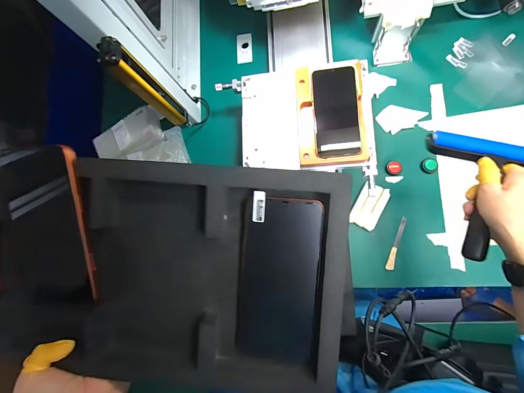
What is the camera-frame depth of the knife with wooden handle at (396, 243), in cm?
52.0
